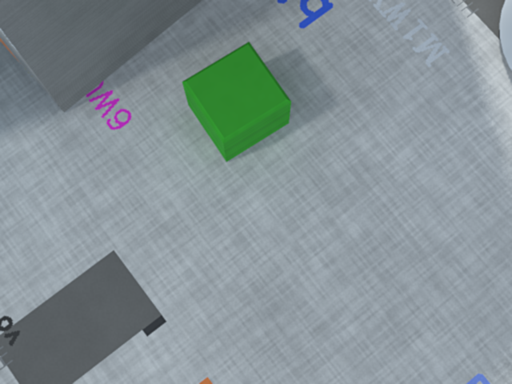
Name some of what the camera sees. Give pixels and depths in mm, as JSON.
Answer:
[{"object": "block", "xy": [238, 101], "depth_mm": 294}]

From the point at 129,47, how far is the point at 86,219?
78 millimetres

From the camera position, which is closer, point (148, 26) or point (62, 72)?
point (62, 72)

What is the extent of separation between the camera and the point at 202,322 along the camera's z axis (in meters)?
0.302

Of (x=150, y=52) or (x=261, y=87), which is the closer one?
(x=261, y=87)

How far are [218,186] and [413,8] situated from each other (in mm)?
124

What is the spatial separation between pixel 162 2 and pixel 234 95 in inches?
2.18

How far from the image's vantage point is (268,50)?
13.04 inches

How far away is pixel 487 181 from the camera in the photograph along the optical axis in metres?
0.316

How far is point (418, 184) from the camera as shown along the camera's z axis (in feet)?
1.035

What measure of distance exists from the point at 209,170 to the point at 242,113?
0.037 meters

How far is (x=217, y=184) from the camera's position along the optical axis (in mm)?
316

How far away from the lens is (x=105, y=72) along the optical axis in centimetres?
32.2

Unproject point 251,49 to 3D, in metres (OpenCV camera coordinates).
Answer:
(-0.002, -0.059, 0.299)

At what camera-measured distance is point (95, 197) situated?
315 mm

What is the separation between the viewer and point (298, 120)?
0.323 m

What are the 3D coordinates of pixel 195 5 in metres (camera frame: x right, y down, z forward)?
(-0.028, -0.087, 0.336)
